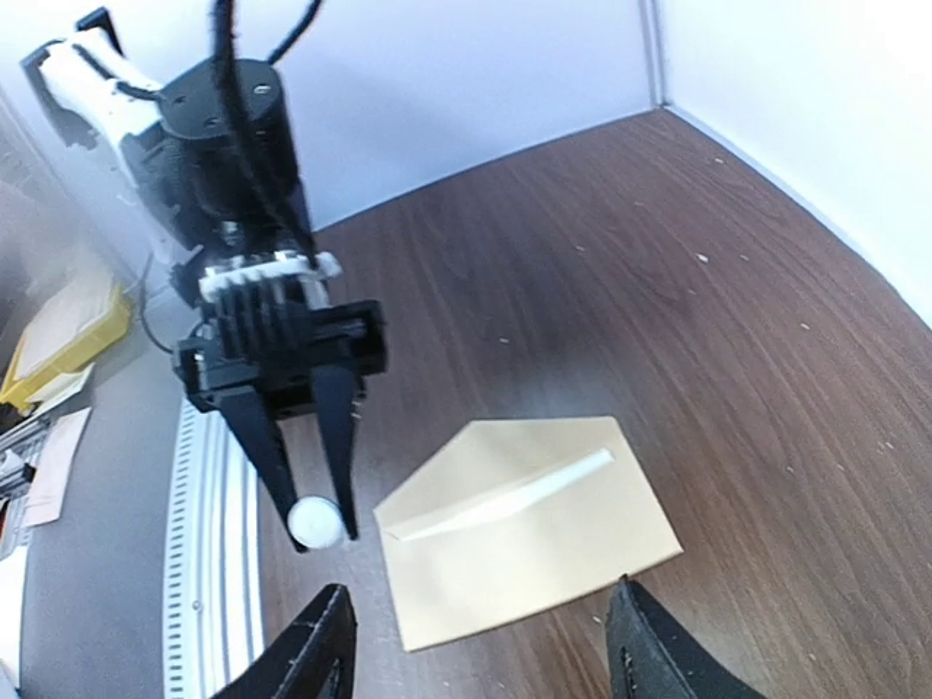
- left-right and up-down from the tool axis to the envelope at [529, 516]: 4 centimetres right, 18 centimetres down
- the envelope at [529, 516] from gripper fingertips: 29 centimetres
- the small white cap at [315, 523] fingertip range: 10 centimetres
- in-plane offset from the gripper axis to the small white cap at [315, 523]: 6 centimetres left, 4 centimetres down
